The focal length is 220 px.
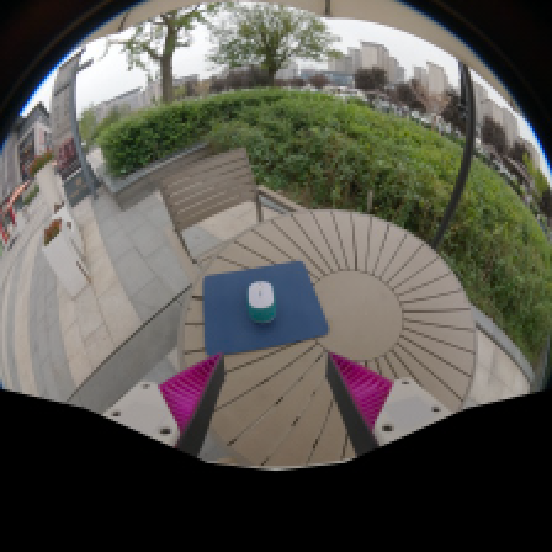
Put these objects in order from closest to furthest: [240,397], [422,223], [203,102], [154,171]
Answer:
[240,397] < [422,223] < [154,171] < [203,102]

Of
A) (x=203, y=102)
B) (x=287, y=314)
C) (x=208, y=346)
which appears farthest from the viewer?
(x=203, y=102)

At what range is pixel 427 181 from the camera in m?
1.23

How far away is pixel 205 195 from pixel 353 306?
829 mm

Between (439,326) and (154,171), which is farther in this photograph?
(154,171)

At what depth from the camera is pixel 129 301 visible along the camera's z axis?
1340 mm

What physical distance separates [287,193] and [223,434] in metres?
2.25

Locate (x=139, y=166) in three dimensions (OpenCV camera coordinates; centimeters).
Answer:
(-195.4, -155.2, 230.6)

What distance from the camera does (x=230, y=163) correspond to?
95.5cm

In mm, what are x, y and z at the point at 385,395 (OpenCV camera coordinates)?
(57, 63, 89)

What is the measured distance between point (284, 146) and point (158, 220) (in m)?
1.58

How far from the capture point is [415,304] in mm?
462

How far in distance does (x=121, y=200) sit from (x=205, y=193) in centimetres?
212.8

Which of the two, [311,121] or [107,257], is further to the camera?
[311,121]

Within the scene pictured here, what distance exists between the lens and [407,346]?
394 mm

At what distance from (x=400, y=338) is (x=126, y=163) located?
11.056 ft

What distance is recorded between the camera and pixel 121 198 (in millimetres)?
2113

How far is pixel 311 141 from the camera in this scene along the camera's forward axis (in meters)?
1.84

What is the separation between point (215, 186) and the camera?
0.96 metres

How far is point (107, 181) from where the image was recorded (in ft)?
7.63

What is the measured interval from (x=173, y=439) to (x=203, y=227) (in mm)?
1968

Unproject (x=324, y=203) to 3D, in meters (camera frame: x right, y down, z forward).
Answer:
(0.466, -0.701, 1.992)

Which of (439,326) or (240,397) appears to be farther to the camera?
(439,326)
